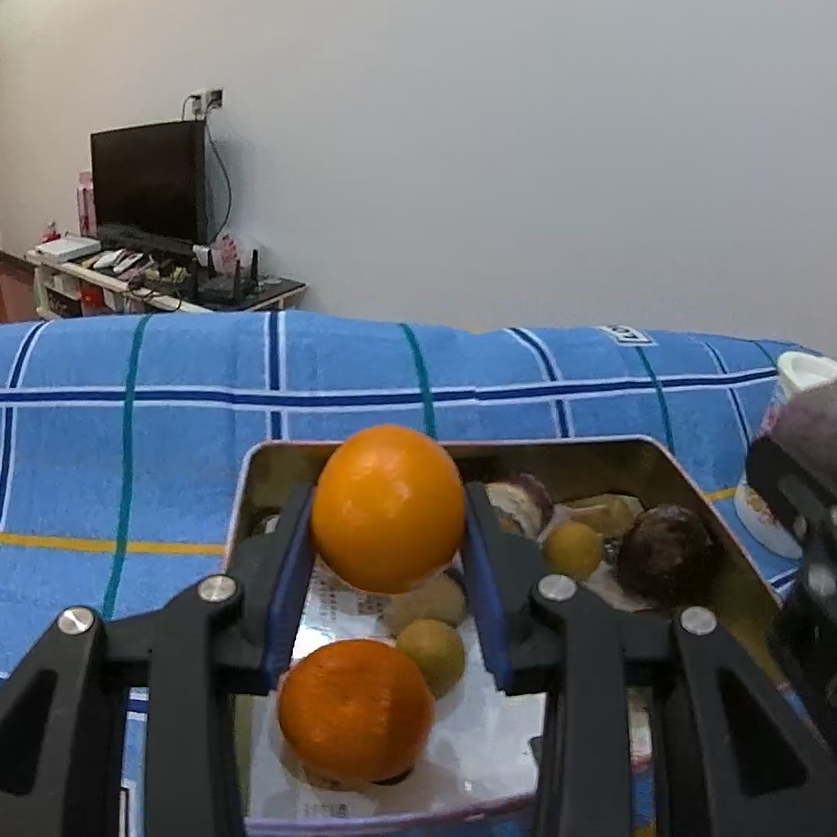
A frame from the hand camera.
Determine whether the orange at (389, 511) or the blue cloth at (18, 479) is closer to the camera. orange
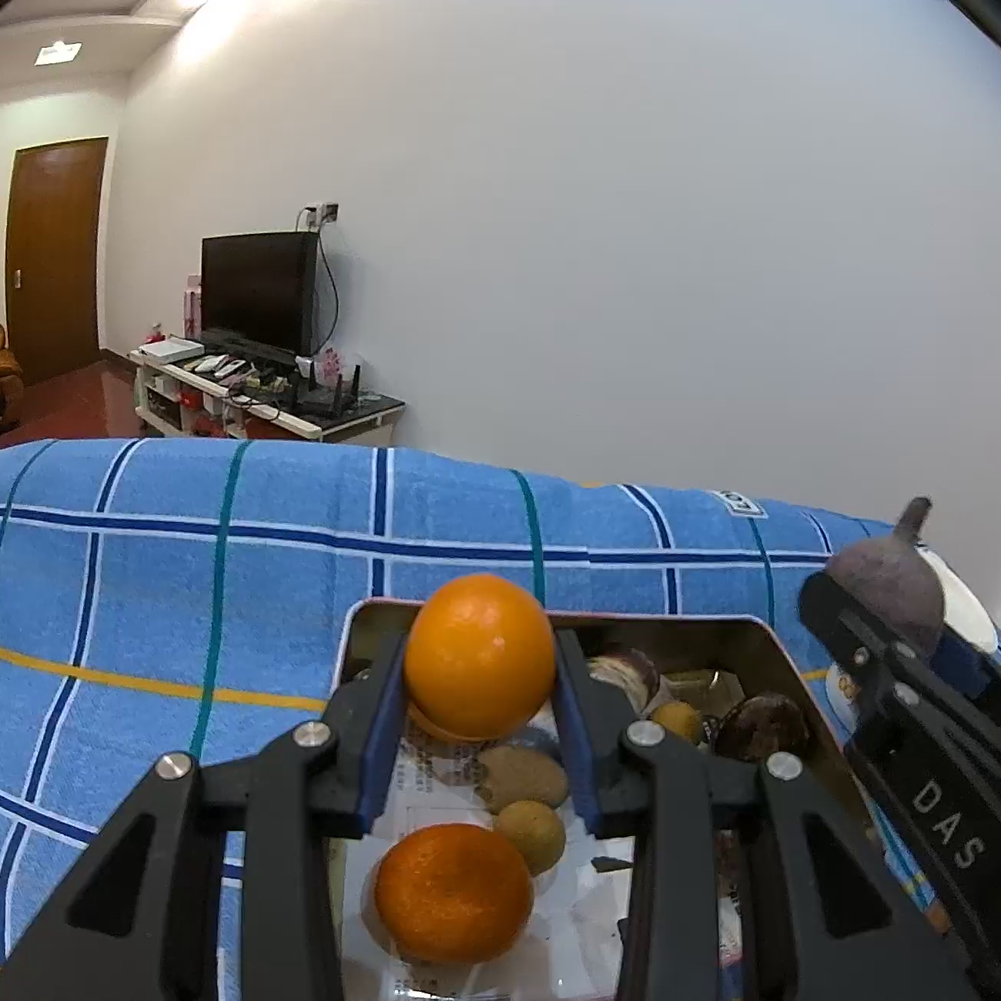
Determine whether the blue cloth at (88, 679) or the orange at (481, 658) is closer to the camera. orange
